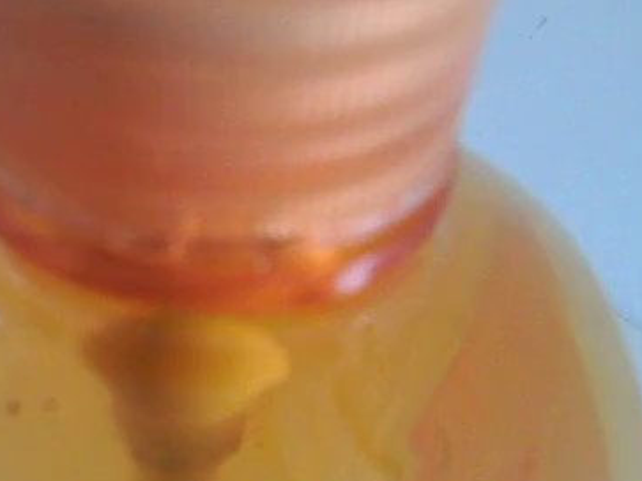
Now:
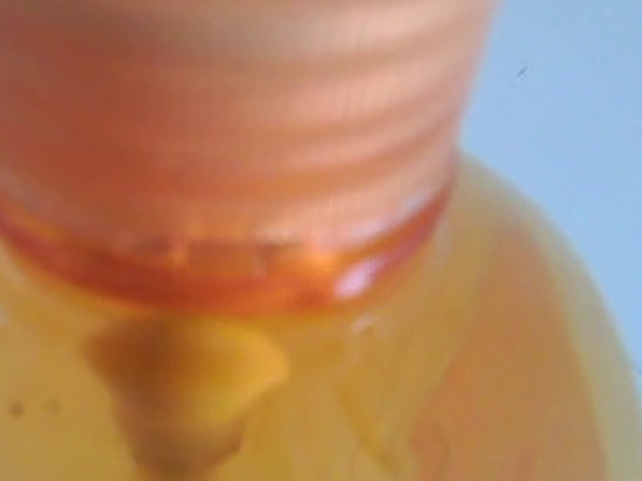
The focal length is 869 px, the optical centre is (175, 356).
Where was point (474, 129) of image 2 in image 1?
[486, 82]
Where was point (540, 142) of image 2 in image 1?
[552, 95]
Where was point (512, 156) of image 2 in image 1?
[523, 110]
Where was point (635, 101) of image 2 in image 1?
out of view
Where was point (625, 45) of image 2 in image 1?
out of view
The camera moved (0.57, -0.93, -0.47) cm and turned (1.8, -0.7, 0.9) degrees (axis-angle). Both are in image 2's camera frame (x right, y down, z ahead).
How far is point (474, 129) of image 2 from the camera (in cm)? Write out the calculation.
In image 1: (486, 82)
Lens distortion: small
Corrected for the turn = (486, 82) rotated by (-1.8, 0.7, -0.9) degrees = (491, 106)
Disparity in y = 106 - 129 = -23 px
Pixels from centre = 106 - 356 = -250 px
Depth = (focal length · move down - pixels from centre · move ahead) / disparity = (869 · (-0.93) - (-250) · (-0.47)) / (-23) = (-808.17 - 117.5) / (-23) = -925.67 / (-23) = 40.2 cm
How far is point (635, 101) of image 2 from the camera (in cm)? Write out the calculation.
In image 1: out of view, so can't triangulate
Depth by eye ≈ 38.0 cm
